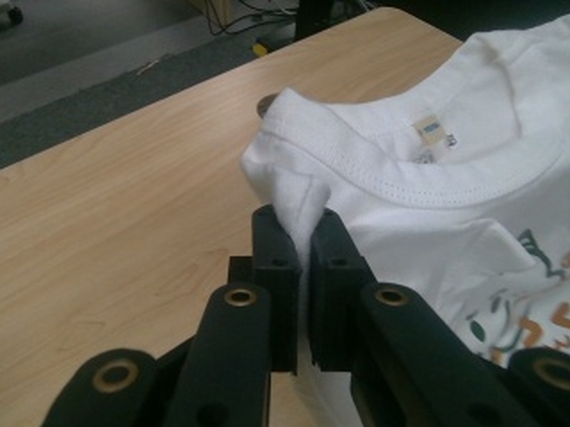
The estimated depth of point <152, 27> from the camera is 5.0 ft.
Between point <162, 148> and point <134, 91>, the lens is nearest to point <162, 148>.
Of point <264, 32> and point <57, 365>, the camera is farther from point <264, 32>.
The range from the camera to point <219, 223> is 1.0 ft.
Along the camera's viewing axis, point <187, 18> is 5.2 ft out.
